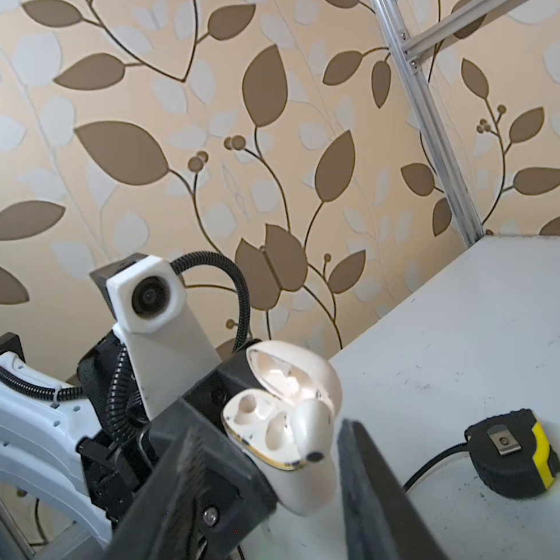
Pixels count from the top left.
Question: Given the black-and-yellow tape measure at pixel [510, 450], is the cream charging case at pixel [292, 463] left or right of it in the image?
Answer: Left

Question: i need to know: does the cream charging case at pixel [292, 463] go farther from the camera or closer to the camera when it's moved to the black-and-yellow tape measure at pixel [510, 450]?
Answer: Farther

